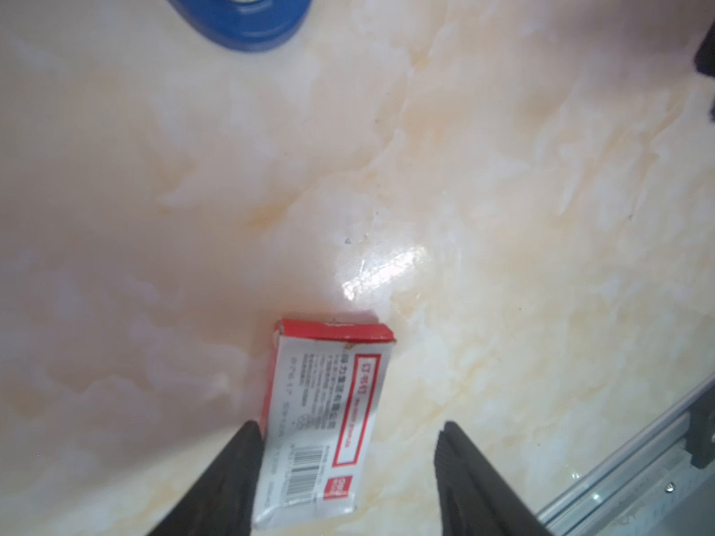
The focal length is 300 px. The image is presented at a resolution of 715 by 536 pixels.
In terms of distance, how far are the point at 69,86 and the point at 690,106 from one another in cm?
23.1

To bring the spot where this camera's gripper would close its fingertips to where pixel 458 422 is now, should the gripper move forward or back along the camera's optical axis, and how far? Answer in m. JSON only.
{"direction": "forward", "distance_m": 0.051}

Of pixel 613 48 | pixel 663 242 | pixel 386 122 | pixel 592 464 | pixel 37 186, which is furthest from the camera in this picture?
pixel 592 464

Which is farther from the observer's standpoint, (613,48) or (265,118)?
(613,48)

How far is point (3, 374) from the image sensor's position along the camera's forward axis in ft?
0.242

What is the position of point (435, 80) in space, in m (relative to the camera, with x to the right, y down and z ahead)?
(0.024, -0.055, 0.094)

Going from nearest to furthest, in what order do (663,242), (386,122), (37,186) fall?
(37,186), (386,122), (663,242)

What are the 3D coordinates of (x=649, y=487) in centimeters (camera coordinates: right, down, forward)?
(23.4, 16.4, 24.9)

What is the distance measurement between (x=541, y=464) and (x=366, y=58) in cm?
22.2

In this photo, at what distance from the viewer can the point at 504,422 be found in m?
0.159

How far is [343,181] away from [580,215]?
111 mm

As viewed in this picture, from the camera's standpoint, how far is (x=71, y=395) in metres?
0.081

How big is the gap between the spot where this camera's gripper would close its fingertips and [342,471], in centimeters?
2.8

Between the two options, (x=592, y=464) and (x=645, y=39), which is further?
(x=592, y=464)

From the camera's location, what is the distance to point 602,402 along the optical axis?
0.620 ft

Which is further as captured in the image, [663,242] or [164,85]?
[663,242]

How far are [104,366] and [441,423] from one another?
0.131 m

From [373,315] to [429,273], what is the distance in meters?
0.026

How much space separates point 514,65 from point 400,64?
43mm

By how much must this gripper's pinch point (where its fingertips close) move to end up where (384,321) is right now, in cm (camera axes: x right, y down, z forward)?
(1.3, -3.2, 1.9)

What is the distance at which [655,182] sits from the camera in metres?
0.148

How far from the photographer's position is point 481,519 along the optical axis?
0.066 meters

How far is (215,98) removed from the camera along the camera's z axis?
75 mm

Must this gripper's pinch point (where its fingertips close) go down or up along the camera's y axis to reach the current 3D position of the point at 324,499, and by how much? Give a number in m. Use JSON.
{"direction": "down", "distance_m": 0.031}

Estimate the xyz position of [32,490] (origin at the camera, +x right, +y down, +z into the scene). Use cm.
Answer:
(-9.3, 6.0, 8.3)

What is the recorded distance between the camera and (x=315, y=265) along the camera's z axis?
0.317 feet

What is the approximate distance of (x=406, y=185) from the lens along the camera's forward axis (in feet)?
0.330
